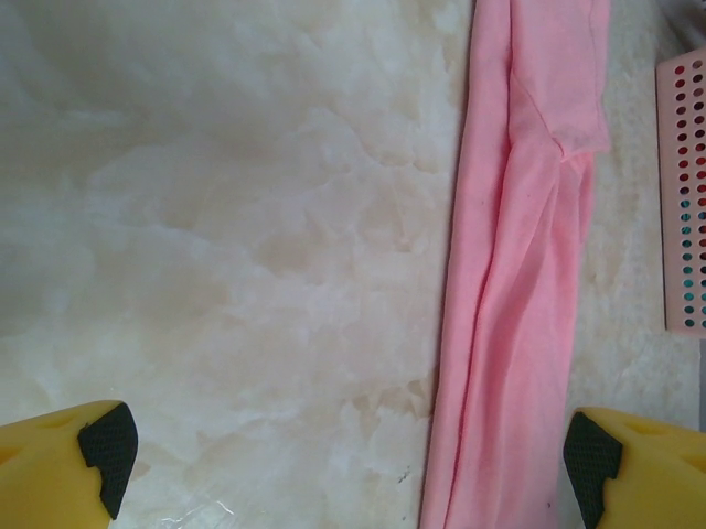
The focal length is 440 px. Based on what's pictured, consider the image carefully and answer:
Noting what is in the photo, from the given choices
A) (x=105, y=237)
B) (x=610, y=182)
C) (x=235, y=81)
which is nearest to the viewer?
(x=105, y=237)

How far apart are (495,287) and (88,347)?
200mm

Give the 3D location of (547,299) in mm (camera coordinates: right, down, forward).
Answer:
(125, 19, 268)

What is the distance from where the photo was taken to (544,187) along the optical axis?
0.265 m

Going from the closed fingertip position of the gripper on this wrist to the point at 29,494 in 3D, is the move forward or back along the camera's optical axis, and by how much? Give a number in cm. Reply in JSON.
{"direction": "back", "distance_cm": 2.8}

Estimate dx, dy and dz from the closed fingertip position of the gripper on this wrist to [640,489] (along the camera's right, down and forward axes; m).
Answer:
(0.048, 0.003, -0.022)

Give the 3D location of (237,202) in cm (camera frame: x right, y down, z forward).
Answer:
(-3.9, -2.4, 15.8)

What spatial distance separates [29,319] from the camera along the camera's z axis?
11.7 centimetres

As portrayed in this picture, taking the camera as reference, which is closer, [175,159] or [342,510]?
[175,159]

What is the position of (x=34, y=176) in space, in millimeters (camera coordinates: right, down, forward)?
(-86, -25, 119)

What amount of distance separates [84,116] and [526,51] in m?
0.250

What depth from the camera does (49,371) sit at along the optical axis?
0.394 ft

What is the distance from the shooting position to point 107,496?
0.086 metres

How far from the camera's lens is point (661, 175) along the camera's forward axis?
1.603 ft

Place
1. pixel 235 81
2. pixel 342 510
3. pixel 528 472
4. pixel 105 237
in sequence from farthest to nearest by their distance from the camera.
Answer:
pixel 528 472 → pixel 342 510 → pixel 235 81 → pixel 105 237

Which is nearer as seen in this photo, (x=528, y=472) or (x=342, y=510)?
(x=342, y=510)

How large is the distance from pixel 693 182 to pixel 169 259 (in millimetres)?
549

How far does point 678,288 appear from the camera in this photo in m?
0.481

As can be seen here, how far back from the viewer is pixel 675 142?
0.476m

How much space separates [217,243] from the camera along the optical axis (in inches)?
6.02

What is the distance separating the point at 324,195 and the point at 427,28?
0.394 ft

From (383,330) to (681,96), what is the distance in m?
0.494

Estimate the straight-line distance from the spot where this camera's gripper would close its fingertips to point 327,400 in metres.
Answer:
0.091

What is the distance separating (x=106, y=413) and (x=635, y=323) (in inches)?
19.10

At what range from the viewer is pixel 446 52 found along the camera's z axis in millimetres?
240

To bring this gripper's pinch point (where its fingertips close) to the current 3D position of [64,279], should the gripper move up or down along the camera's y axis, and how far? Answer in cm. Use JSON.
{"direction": "up", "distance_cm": 3.1}
